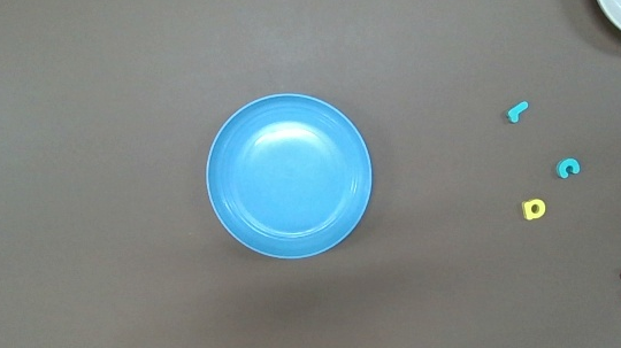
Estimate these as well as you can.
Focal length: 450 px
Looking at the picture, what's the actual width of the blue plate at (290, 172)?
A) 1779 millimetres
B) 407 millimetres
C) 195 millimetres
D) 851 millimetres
C) 195 millimetres
